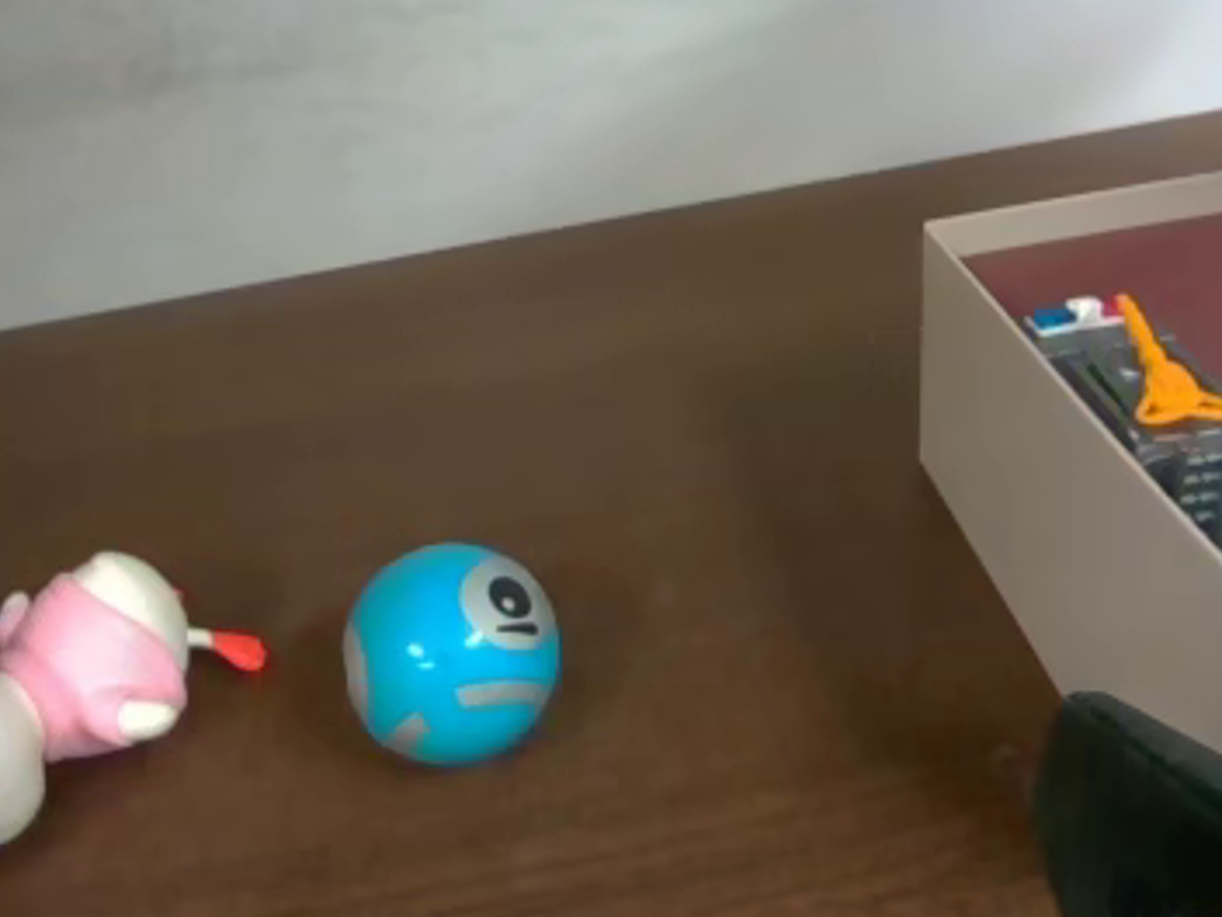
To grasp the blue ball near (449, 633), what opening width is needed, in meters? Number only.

0.056

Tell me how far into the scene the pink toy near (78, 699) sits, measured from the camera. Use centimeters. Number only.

32.0

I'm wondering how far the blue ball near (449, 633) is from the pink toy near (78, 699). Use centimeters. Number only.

11.5

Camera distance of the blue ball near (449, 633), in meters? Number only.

0.288

